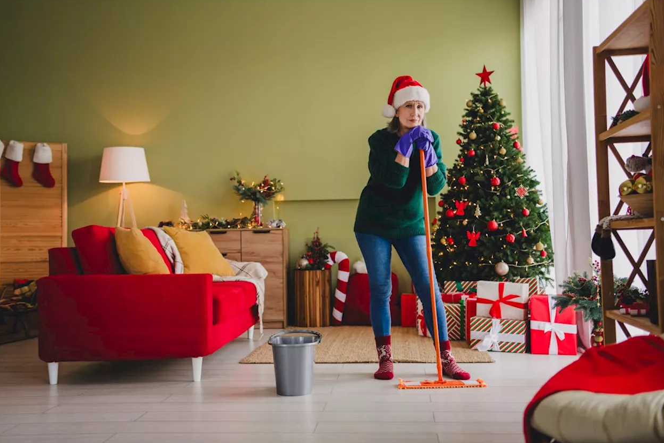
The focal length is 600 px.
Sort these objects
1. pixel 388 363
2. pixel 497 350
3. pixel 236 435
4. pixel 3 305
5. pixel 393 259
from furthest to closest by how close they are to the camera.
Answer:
pixel 393 259
pixel 3 305
pixel 497 350
pixel 388 363
pixel 236 435

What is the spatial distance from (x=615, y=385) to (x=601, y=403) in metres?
0.14

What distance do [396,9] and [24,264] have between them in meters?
4.09

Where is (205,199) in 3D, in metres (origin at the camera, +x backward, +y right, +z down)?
(-5.75, -1.21, -0.21)

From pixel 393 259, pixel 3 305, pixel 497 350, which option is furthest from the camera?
pixel 393 259

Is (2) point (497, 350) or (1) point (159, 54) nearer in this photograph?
(2) point (497, 350)

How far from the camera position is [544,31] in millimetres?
4763

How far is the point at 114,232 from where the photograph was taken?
3.48 m

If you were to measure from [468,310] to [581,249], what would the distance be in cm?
84

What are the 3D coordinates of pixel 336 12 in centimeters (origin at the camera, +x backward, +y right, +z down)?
(-573, 5, -198)

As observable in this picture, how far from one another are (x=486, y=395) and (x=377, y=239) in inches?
34.4

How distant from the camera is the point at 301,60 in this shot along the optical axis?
5.73 metres

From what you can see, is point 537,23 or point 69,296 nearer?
point 69,296

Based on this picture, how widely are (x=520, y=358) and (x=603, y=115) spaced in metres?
1.67

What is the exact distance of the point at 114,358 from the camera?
3.07m

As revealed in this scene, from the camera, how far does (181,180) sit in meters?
5.77

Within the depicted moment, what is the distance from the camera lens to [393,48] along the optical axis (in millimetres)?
5650

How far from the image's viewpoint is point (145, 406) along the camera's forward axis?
8.51 ft

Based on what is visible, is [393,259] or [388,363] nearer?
[388,363]

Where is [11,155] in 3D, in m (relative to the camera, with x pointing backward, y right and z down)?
(-5.21, -2.77, -0.57)

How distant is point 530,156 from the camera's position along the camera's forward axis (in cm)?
522

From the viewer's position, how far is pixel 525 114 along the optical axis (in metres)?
5.34

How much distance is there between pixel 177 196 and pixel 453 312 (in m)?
2.92
